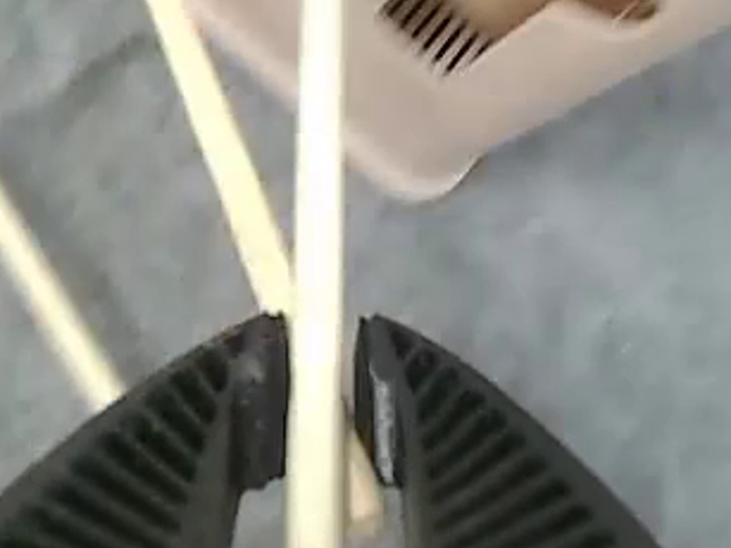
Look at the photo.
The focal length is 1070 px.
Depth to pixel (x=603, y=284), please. Its depth is about 314mm.
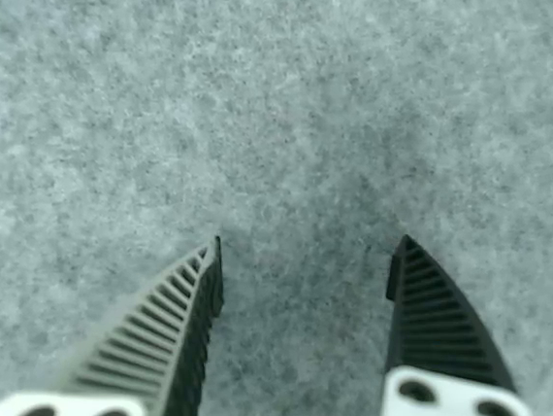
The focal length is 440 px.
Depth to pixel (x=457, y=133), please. Its depth is about 128mm.
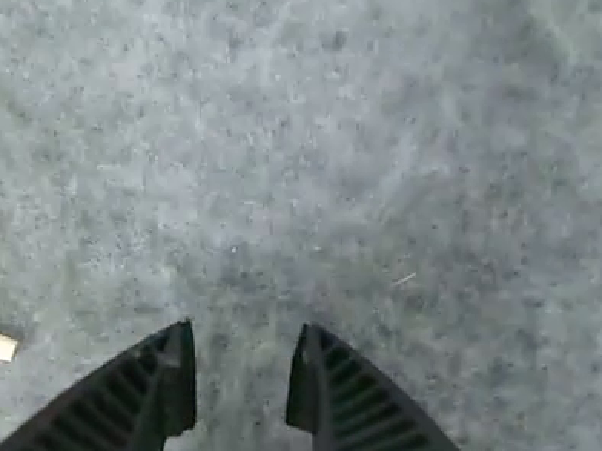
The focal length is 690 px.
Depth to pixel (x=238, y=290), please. Its depth is about 146mm.
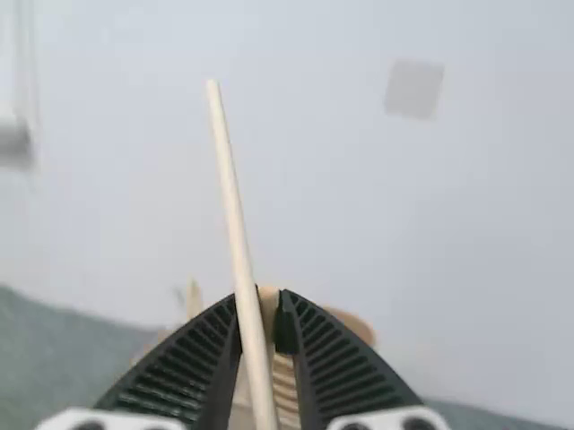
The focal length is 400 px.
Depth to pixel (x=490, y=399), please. Its depth is about 488mm.
